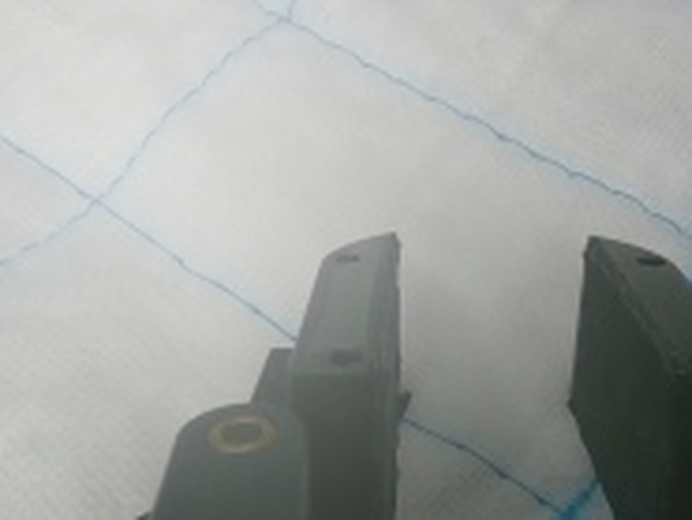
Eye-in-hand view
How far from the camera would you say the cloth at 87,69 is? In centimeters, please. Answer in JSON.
{"result_cm": 14.4}

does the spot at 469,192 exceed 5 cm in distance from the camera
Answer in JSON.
{"result": true}

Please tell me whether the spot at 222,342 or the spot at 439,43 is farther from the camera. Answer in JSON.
{"result": "spot at 439,43"}

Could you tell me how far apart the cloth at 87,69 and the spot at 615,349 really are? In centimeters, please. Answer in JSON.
{"result_cm": 10.4}

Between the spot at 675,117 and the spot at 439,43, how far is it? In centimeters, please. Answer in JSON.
{"result_cm": 4.2}

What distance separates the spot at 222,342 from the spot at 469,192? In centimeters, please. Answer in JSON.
{"result_cm": 4.4}

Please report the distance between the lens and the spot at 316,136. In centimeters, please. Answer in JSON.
{"result_cm": 13.4}

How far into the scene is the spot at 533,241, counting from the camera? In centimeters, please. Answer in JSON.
{"result_cm": 12.2}

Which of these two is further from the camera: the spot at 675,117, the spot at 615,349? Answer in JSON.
{"result": "spot at 675,117"}

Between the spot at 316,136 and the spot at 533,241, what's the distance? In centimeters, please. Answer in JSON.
{"result_cm": 3.9}

